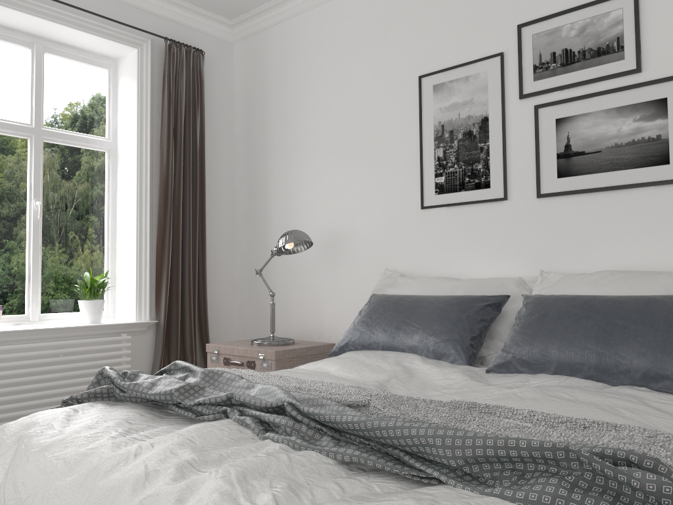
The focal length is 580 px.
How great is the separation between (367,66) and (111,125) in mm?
1939

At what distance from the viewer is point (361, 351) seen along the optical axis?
2.85 metres

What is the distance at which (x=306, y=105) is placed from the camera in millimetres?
4180

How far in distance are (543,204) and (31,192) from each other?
3.21 m

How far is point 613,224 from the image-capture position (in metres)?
2.78

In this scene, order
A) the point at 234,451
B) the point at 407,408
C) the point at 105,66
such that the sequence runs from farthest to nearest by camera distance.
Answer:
1. the point at 105,66
2. the point at 407,408
3. the point at 234,451

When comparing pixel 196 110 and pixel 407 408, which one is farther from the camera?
pixel 196 110

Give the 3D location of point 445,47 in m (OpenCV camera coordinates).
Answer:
(0.64, -1.20, 3.42)

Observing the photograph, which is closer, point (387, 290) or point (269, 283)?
point (387, 290)

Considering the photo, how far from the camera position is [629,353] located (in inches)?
81.9

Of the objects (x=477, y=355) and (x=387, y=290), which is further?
(x=387, y=290)

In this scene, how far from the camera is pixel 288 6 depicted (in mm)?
4299

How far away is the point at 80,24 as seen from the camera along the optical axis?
3.84 metres

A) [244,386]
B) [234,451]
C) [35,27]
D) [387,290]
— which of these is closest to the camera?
[234,451]

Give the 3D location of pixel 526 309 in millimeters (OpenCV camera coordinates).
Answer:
(821, 245, 2516)

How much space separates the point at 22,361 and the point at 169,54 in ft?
7.58

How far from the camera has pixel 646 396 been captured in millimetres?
1936

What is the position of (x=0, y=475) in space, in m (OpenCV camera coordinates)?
(-0.97, 0.64, 1.68)

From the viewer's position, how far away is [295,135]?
4248 mm

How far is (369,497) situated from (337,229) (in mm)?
2878

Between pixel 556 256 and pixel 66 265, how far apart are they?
3180 mm

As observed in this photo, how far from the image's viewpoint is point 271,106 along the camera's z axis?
14.5 ft

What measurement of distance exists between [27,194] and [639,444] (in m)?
3.82
